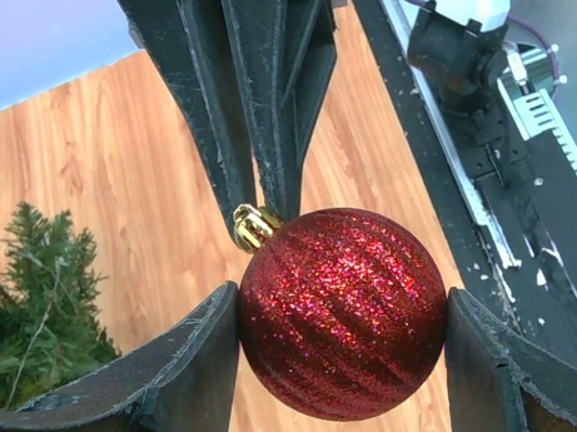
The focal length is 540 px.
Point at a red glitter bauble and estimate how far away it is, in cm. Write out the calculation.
Location: (341, 288)
Edges: (342, 208), (342, 420)
Span in pixels = 420 − 208 = 212 px
Real span ≈ 5.5 cm
Depth = focal length × real span / span in pixels = 540 × 5.5 / 212 = 14.0 cm
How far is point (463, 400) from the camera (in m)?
0.12
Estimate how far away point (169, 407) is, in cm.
8.0
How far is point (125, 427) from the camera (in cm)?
6.5
